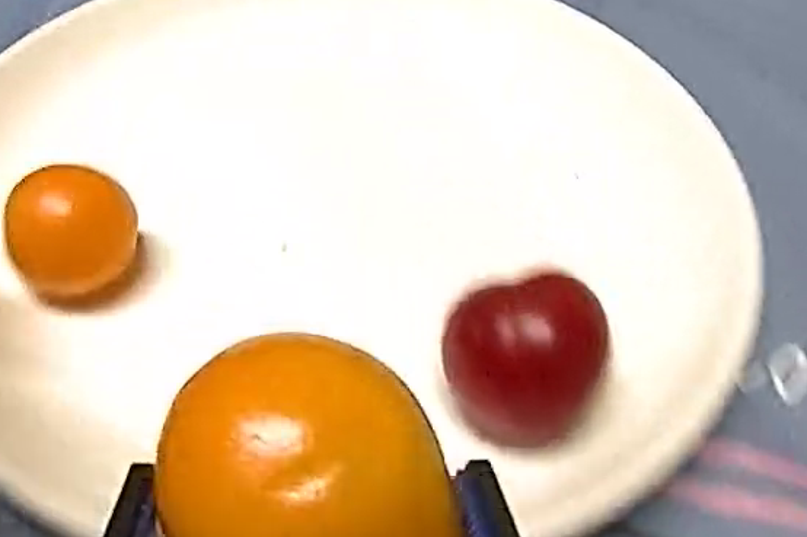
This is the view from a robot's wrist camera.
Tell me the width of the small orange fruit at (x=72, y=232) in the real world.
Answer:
Roughly 37 millimetres
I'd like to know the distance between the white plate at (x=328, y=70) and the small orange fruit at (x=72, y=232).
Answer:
Roughly 132 millimetres
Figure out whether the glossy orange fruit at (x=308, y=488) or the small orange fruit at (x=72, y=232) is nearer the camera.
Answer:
The glossy orange fruit
